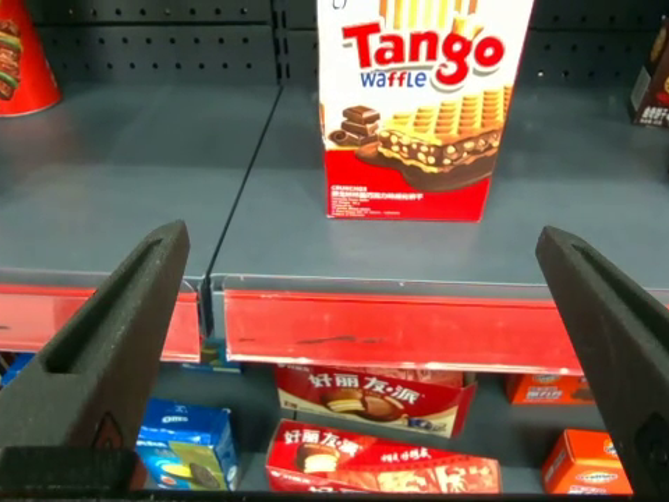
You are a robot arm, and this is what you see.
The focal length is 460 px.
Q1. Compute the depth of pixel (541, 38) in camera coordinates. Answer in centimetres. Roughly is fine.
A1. I'd say 44 centimetres.

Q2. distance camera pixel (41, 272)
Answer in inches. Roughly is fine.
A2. Roughly 10 inches.

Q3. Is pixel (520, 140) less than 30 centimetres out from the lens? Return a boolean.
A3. False

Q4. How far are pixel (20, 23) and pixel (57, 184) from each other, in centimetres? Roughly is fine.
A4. My estimate is 19 centimetres.

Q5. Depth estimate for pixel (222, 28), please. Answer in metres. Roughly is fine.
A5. 0.46 metres, roughly.

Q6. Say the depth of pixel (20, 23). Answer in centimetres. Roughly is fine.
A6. 41 centimetres from the camera.

